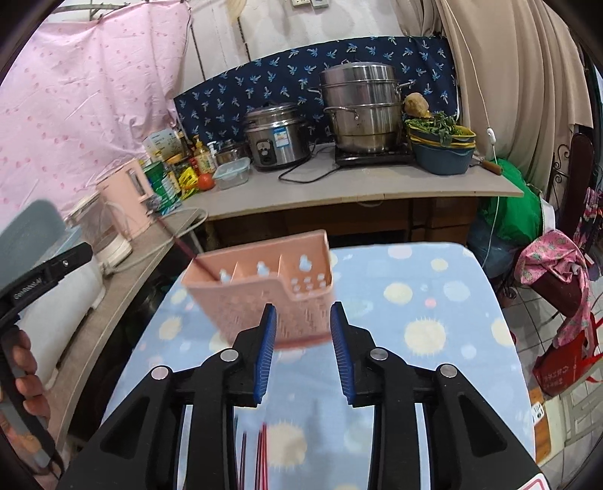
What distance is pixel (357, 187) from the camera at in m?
0.634

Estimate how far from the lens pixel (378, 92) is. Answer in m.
0.581

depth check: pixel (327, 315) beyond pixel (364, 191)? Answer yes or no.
No

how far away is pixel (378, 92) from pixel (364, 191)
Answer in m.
0.347

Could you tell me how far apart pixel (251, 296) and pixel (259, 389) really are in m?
0.193

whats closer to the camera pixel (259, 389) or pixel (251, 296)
pixel (259, 389)

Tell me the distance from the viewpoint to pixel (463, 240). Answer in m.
0.763

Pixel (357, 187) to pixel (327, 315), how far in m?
0.453

